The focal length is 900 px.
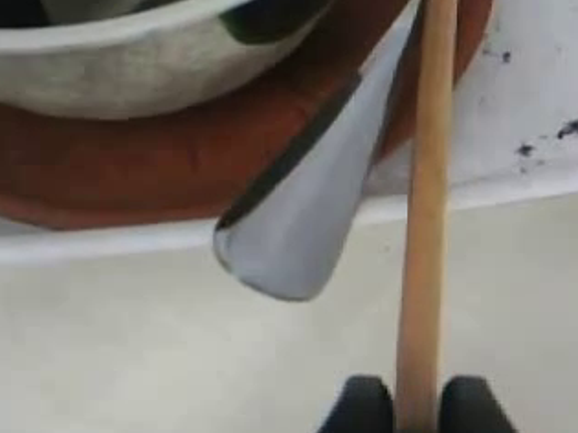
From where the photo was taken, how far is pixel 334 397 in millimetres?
237

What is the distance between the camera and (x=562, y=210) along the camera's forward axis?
23.9cm

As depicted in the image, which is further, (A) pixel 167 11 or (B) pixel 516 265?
(B) pixel 516 265

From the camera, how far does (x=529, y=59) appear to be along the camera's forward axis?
9.64 inches

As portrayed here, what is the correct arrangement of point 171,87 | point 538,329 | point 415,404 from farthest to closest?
point 538,329
point 171,87
point 415,404

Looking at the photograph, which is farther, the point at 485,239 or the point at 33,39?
the point at 485,239

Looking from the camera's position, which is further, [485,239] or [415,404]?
[485,239]

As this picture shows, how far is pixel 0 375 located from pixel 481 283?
0.416ft

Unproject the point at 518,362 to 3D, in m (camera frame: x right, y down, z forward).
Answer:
(0.061, 0.039, 0.235)

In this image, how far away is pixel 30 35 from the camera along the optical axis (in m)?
0.129

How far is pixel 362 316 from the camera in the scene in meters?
0.239

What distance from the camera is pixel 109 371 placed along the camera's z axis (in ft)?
0.792

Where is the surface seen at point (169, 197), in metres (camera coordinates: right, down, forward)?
(-0.023, -0.004, 0.179)

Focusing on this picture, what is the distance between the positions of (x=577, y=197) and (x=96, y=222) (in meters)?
0.132

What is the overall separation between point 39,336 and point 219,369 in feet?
0.154

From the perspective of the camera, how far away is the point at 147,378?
24.1 centimetres

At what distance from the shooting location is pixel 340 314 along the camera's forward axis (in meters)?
0.240

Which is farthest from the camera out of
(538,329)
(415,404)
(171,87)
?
(538,329)

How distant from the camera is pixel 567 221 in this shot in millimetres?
239

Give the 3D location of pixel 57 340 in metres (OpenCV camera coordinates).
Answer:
(-0.059, 0.032, 0.243)

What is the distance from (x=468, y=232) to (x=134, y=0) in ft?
0.378
